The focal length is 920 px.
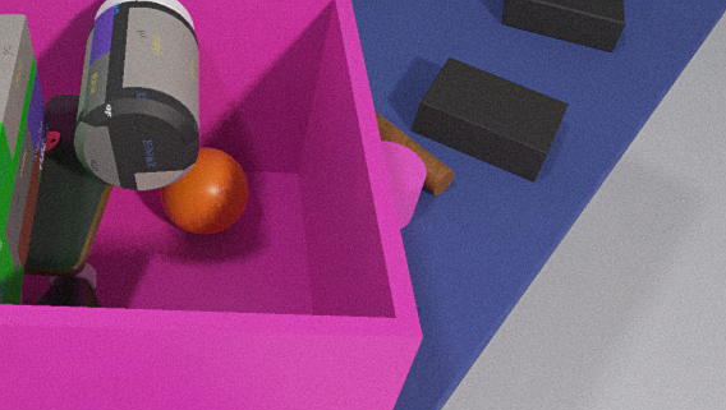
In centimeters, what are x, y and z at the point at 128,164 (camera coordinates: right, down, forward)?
(-13.8, -2.4, 53.3)

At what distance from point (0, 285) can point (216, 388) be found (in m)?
0.126

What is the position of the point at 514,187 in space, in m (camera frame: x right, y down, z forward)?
(0.129, -0.015, 0.794)

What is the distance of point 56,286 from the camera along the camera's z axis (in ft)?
1.863

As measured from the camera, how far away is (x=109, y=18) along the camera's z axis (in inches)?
22.25

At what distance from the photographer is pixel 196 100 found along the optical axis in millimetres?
551

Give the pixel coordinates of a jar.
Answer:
[139, 92]

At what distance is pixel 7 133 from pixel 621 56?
2.262ft

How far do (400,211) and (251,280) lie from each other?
132 millimetres

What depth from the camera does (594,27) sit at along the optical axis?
0.961 meters

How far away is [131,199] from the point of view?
2.256ft

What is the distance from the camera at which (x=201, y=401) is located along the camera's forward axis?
45.1 centimetres

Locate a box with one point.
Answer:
(490,118)

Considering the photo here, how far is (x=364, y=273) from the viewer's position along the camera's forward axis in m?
0.506

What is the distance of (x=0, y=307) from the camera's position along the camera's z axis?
39.6cm
